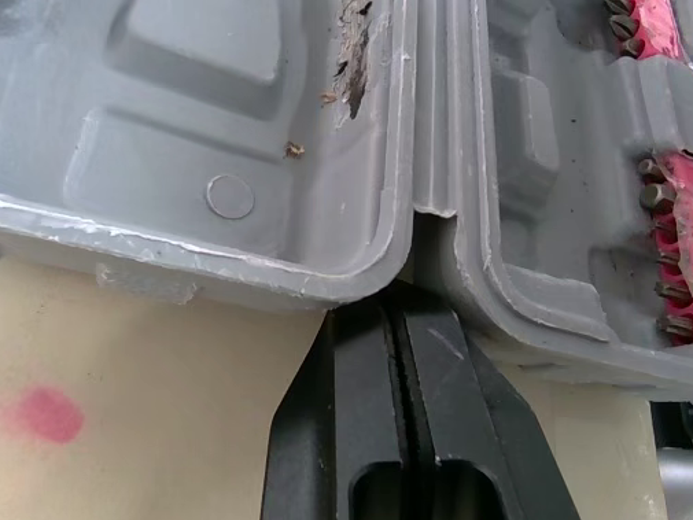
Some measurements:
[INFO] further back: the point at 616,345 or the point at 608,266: The point at 608,266
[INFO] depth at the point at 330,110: 10.4 cm
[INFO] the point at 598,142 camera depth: 13.5 cm
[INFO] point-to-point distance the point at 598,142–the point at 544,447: 9.6 cm
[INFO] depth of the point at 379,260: 7.4 cm
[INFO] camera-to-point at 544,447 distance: 6.3 cm
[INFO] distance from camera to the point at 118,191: 8.9 cm
